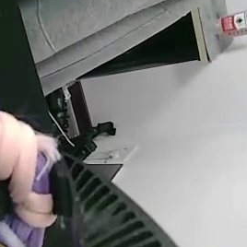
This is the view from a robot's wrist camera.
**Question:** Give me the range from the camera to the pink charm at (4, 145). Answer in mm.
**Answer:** 113 mm

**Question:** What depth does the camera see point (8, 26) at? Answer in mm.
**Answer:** 495 mm

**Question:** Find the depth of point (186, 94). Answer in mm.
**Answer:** 1776 mm

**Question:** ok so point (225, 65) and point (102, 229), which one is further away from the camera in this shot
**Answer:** point (225, 65)

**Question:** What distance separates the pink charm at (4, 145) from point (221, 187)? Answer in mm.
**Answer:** 1237 mm

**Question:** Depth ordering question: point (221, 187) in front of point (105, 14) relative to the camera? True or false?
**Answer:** false

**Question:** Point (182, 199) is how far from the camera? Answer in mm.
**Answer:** 1291 mm

